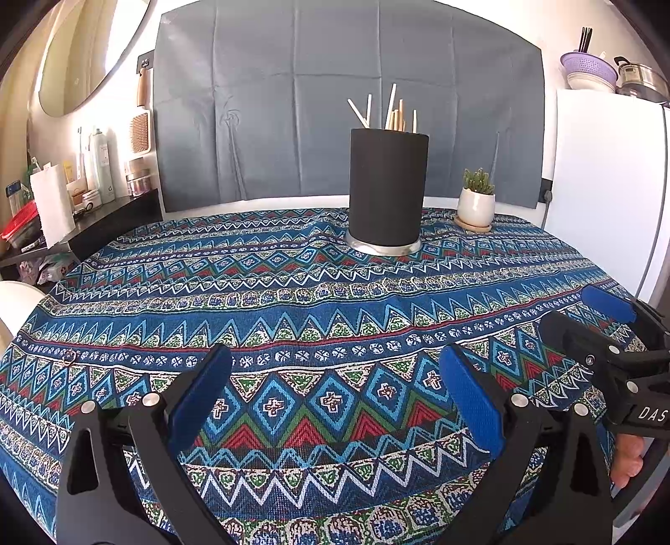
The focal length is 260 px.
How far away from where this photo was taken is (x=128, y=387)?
0.140 metres

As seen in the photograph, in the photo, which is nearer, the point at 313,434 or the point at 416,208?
the point at 313,434

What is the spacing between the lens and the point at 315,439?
12.7 cm

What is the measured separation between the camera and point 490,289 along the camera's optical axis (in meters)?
0.268

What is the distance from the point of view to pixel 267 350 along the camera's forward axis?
190 millimetres

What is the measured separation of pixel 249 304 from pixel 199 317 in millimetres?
52

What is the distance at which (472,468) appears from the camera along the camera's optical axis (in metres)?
0.101

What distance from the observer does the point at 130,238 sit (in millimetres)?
417

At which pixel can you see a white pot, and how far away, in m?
(476,206), 0.432 m

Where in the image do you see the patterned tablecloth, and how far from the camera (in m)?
(293,319), 0.224 m

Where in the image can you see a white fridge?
[607, 189]

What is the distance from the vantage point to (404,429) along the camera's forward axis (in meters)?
0.132

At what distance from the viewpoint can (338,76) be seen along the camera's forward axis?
47.7 centimetres

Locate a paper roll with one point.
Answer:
(55, 206)

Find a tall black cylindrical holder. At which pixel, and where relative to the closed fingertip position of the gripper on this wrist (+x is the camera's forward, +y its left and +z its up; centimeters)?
[388,191], offset (17.9, -7.0, 13.8)

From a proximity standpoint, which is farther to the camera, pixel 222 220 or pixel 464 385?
pixel 222 220

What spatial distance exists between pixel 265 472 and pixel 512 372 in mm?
191

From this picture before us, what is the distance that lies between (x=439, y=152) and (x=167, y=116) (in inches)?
28.30

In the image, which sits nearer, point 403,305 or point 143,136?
point 403,305

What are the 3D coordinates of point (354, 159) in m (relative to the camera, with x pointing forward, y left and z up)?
(0.321, -0.028, 0.152)

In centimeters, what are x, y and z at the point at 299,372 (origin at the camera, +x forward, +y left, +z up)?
(17.3, 2.4, -7.0)

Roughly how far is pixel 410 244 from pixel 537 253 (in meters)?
0.267
